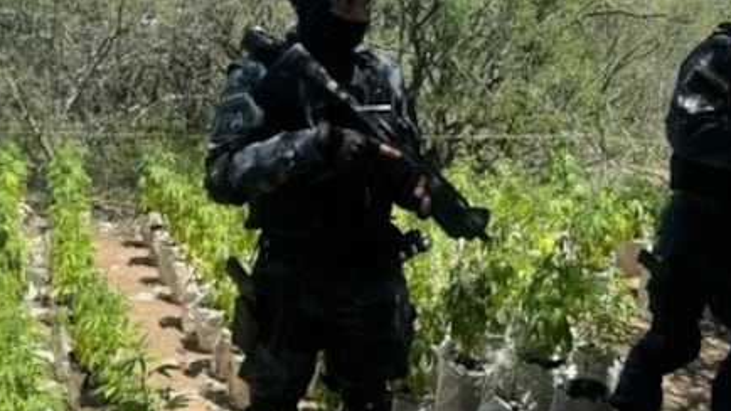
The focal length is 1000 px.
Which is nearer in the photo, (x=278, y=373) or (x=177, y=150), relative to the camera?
(x=278, y=373)

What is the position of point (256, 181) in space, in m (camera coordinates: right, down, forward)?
(-0.27, -0.06, 2.43)

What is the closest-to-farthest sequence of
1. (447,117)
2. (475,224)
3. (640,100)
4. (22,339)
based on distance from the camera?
(475,224) → (22,339) → (447,117) → (640,100)

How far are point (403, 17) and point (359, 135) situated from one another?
729 cm

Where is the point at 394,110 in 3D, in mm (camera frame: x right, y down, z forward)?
(79, -258, 2739)

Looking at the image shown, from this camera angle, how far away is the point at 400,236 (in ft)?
9.21

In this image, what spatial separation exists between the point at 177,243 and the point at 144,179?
1.10 meters

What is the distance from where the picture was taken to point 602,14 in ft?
35.7

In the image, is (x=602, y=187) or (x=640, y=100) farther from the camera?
(x=640, y=100)

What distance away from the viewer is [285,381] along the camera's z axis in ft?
9.05

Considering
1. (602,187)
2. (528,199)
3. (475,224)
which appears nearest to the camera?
(475,224)

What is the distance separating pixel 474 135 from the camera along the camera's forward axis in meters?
9.92

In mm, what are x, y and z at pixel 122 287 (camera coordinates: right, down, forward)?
(-1637, 549, 6642)

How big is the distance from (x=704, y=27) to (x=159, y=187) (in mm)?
8629

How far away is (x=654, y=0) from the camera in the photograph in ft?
40.7

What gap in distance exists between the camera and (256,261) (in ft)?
9.40

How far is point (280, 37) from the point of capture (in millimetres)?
2739

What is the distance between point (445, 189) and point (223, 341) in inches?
93.0

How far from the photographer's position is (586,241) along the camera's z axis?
5560mm

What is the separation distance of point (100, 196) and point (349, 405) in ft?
24.0

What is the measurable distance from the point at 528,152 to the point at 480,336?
6407 mm

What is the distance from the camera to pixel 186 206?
6.18m

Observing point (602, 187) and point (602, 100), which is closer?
point (602, 187)
